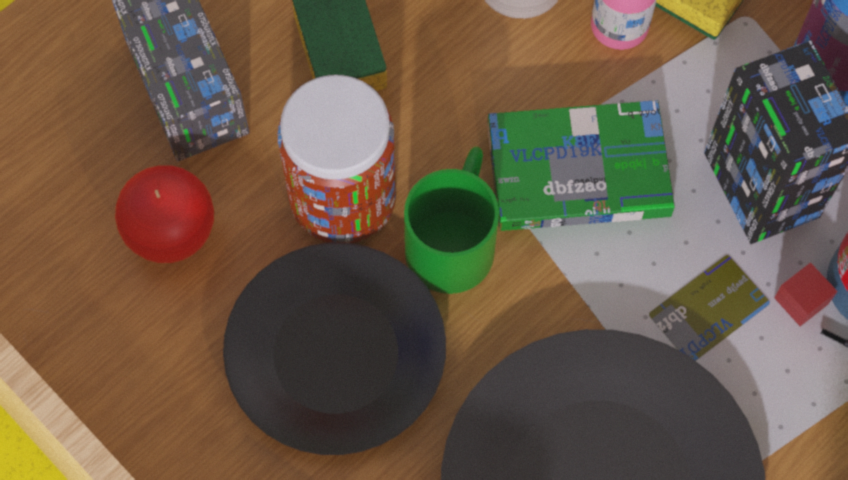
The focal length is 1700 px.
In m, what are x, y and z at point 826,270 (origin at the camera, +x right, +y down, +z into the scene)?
(0.329, 0.025, 1.388)

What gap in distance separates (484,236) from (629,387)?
173mm

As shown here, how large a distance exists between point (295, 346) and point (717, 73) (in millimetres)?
431

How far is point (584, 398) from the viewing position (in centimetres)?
134.3

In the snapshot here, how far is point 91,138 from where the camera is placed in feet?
4.699

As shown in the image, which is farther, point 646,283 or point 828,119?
point 646,283

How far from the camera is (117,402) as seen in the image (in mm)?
1347

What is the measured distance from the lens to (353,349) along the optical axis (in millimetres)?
1359

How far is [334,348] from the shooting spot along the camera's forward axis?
1360mm

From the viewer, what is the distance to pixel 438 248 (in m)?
1.391

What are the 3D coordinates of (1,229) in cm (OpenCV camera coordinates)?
(-34.8, -0.9, 140.2)

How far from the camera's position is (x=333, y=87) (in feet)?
4.232

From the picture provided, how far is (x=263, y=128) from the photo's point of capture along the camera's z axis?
143.6 cm

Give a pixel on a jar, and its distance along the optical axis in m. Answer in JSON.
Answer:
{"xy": [338, 159], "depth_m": 1.268}

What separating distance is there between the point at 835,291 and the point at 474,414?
303 mm

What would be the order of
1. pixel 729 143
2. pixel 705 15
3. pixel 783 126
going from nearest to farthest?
1. pixel 783 126
2. pixel 729 143
3. pixel 705 15

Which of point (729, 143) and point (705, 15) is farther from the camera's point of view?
point (705, 15)

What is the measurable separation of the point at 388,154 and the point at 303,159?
6.7 centimetres
